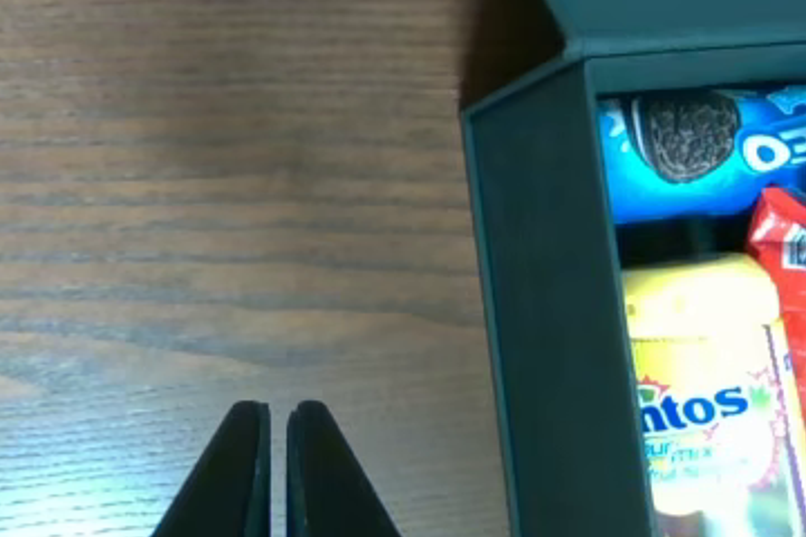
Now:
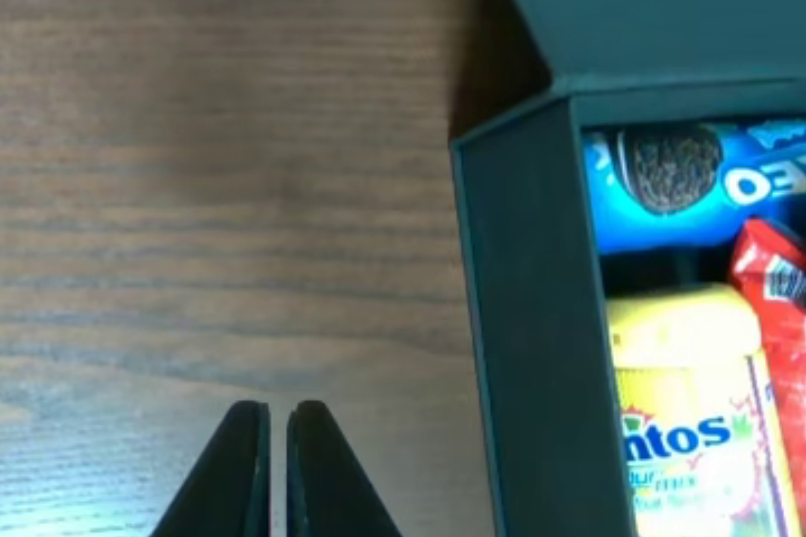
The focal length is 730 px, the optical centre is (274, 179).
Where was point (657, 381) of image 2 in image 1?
[673, 351]
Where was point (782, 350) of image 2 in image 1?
[801, 319]
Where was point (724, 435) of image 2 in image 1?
[741, 405]
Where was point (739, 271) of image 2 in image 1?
[757, 240]
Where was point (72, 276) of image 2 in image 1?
[79, 251]
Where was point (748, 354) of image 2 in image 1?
[767, 323]
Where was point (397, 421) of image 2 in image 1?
[408, 394]
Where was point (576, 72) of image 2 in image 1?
[590, 35]
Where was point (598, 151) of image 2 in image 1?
[613, 118]
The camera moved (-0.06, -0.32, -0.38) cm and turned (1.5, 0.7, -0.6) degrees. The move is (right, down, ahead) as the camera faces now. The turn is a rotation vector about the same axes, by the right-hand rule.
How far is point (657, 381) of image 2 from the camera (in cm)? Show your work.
In image 1: (673, 351)
Lens distortion: small
Without the rotation = (673, 351) rotated by (-1.5, -0.7, 0.6) degrees = (662, 374)
Disparity in y = 374 - 381 = -7 px, too small to triangulate
Depth ≈ 22.4 cm
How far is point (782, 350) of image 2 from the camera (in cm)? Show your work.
In image 1: (801, 319)
Lens distortion: small
Without the rotation = (801, 319) rotated by (-1.5, -0.7, 0.6) degrees = (789, 343)
Disparity in x = 789 - 782 = 7 px, too small to triangulate
Depth ≈ 24.1 cm
